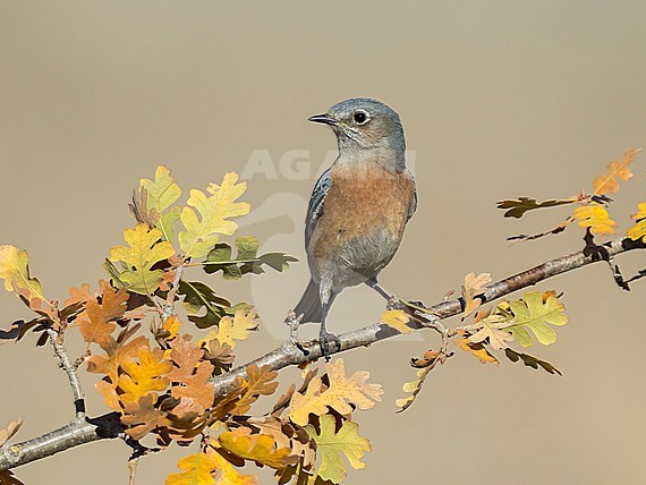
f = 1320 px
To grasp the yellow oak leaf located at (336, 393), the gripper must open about 2.3 centimeters.
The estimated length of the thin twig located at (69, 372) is 4.1 centimeters.
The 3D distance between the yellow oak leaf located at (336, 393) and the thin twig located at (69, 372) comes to 11.7 centimeters.
